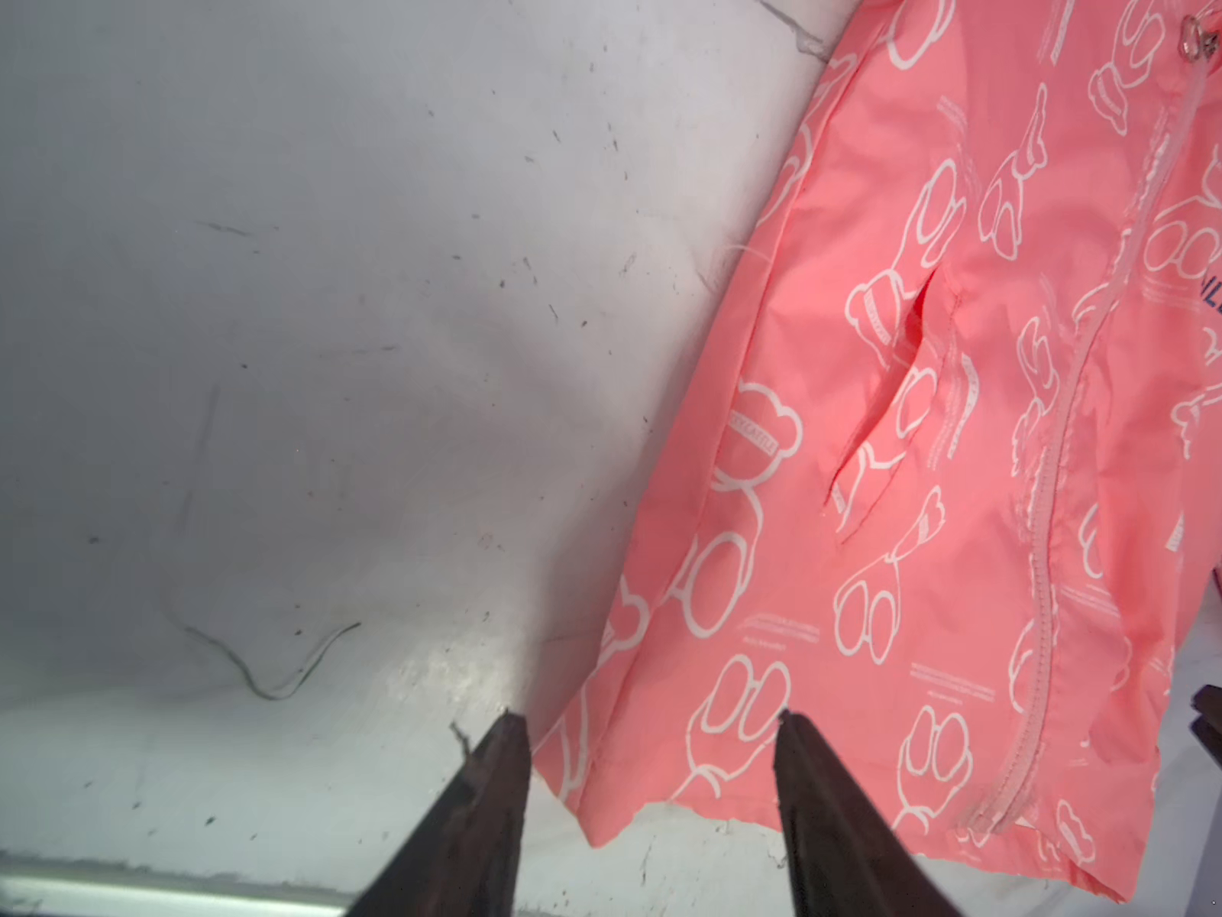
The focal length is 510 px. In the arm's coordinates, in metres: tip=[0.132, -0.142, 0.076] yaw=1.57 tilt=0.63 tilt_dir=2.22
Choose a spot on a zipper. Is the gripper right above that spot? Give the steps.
Zipper: at (1200, 43)
Going straight down, the gripper lands at: (560, 619)
Error right in the image ≈ 0.366 m
Error up in the image ≈ 0.242 m
Image right, in the arm's axes = (cos(yaw), sin(yaw)) = (cos(1.57), sin(1.57)) = (0.001, 1.000)
Image up, in the arm's axes = (-sin(yaw), cos(yaw)) = (-1.000, 0.001)
Move = error right * image right + error up * image up = 0.366 * (0.001, 1.000) + 0.242 * (-1.000, 0.001) = (-0.242, 0.366) m
Goal = tip + move = (0.132, -0.142) + (-0.242, 0.366) = (-0.110, 0.224) m
Distance to move = sqrt((-0.242)^2 + 0.366^2) = 0.439 m
Lined up (within 0.02 m)? 0.439 >= 0.02, so no
